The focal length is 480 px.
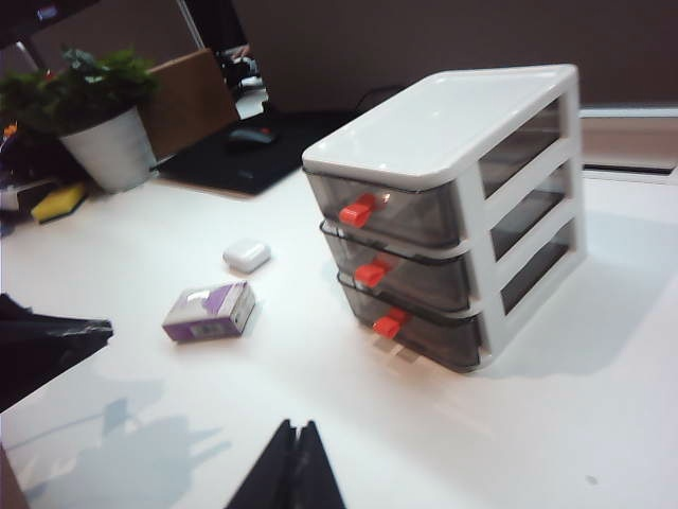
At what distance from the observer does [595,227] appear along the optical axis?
436 mm

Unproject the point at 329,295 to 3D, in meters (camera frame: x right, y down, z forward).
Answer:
(-0.015, 0.041, 0.469)

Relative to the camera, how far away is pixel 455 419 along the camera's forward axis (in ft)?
1.03

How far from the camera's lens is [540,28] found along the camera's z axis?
0.57 m

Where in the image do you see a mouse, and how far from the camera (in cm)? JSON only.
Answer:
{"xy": [249, 134], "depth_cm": 85.7}

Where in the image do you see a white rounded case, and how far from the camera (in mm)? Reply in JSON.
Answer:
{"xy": [247, 255], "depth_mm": 544}

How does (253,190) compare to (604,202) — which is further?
(253,190)

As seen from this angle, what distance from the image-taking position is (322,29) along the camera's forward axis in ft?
2.63

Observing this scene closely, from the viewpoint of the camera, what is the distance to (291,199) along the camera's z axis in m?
0.69

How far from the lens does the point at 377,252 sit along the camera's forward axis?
336 millimetres

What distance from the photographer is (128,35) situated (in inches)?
50.68

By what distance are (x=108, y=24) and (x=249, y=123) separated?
2.081 ft

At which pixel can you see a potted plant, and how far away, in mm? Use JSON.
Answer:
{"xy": [100, 116], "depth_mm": 914}

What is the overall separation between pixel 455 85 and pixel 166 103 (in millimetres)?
796

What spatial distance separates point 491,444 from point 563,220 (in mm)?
177

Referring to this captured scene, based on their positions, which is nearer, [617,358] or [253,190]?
[617,358]

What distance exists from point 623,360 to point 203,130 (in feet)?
3.17

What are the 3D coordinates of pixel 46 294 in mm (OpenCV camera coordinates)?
(-407, 56, 659)

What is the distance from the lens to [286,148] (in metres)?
0.81

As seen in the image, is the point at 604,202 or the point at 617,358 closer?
the point at 617,358
